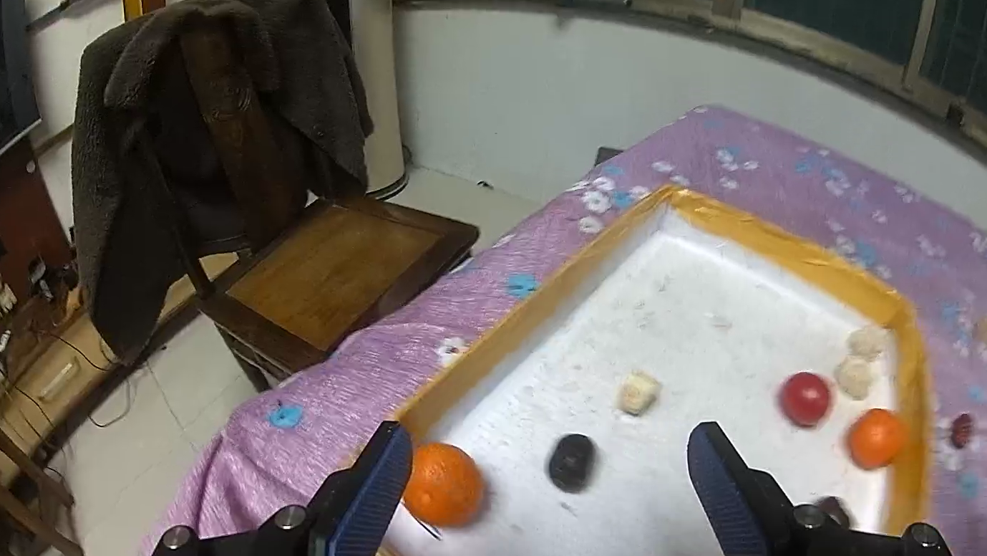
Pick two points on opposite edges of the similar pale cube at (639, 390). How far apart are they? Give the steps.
True span: about 2.1 cm
Opposite edges: (628, 413), (647, 374)
Span in pixels = sqrt((647 - 628)^2 + (413 - 374)^2) = 43 px
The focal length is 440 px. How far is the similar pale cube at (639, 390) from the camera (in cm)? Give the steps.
Depth = focal length * true span / span in pixels = 440 * 2.1 / 43 = 21.5 cm
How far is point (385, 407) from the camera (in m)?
0.192
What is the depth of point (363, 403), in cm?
19.1
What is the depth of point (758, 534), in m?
0.068
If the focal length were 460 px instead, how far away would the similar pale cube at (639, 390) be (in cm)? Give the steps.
Depth = focal length * true span / span in pixels = 460 * 2.1 / 43 = 22.5 cm
